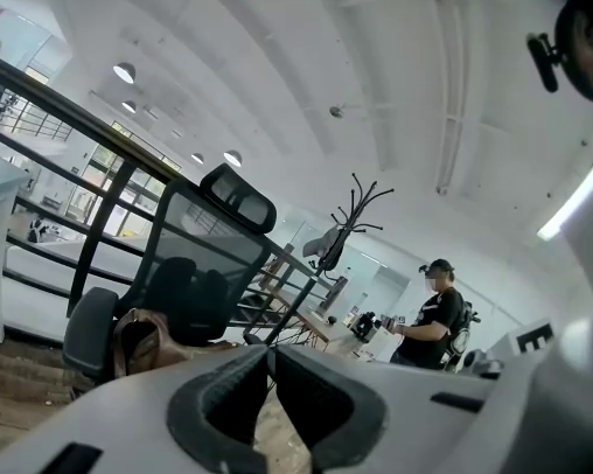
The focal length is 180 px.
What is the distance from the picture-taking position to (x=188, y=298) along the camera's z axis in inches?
21.63

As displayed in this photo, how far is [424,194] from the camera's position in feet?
9.412

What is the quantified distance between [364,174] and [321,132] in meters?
1.211

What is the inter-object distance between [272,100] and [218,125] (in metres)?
1.801

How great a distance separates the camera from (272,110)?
3338mm

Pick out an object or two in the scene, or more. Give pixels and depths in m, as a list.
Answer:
- bag (139,342): 0.285 m
- chair (192,266): 0.559 m

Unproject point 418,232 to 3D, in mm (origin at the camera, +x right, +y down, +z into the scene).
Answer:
(2079, -104, 2786)

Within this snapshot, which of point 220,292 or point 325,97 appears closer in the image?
point 220,292

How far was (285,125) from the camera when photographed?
3.630 m

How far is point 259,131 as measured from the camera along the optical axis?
3993 millimetres

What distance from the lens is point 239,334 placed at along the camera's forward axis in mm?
1398

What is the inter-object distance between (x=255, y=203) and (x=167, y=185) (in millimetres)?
356

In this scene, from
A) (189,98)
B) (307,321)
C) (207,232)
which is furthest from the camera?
(189,98)

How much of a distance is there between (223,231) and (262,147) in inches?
181.44

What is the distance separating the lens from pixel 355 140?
3.139m

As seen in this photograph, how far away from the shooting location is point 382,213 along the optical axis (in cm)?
323.7

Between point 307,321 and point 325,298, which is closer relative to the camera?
point 307,321

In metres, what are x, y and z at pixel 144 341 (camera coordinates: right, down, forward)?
(-0.369, 0.254, 0.289)
